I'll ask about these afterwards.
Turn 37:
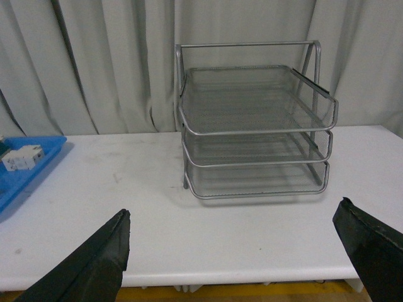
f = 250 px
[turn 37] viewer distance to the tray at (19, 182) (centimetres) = 53.7
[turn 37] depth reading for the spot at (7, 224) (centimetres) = 46.2
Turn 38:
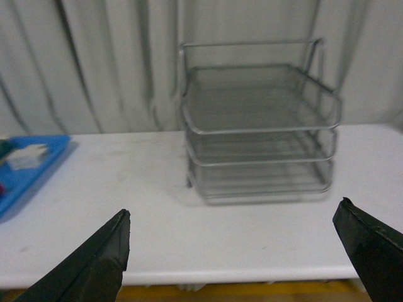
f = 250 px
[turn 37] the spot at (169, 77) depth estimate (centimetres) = 64.9
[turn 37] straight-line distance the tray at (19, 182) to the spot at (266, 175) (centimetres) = 53.9
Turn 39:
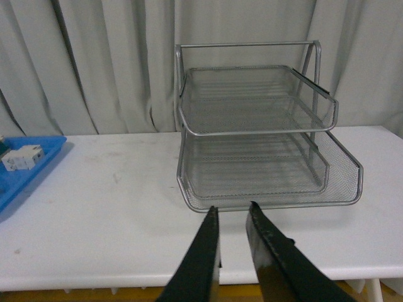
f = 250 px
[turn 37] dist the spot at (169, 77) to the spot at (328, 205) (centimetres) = 47.4
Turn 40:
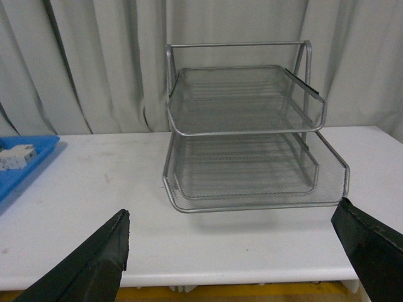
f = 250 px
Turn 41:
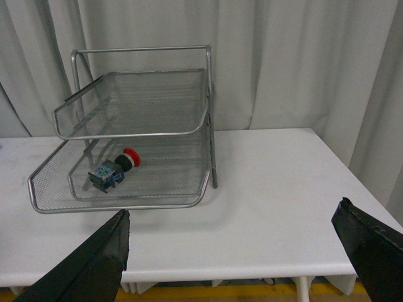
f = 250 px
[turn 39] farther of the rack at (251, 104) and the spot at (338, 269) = rack at (251, 104)
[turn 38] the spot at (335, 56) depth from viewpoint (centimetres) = 63.3
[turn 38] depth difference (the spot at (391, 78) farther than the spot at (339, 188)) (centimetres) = 14.6
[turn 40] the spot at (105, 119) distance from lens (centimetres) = 72.6
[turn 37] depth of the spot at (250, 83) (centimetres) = 67.8
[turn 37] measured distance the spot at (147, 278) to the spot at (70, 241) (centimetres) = 15.9
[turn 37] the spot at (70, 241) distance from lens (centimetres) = 42.4
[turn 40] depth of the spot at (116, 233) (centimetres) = 8.9
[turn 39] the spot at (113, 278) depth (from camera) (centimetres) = 36.6
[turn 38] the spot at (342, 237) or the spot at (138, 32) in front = spot at (342, 237)
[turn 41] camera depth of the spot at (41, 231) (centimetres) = 44.5
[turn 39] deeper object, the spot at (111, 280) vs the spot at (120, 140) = spot at (120, 140)
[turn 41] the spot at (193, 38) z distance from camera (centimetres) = 61.3
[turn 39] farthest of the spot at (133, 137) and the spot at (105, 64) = spot at (133, 137)
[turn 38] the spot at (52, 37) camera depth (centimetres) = 59.9
